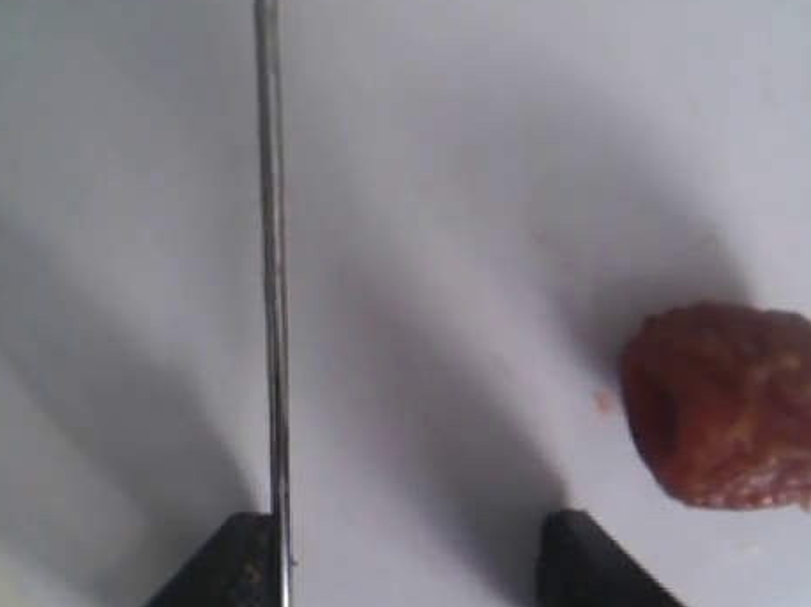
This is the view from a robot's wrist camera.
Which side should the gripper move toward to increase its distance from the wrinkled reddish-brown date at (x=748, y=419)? left
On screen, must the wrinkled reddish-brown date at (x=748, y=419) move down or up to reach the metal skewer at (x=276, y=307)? up
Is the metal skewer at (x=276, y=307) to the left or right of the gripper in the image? left
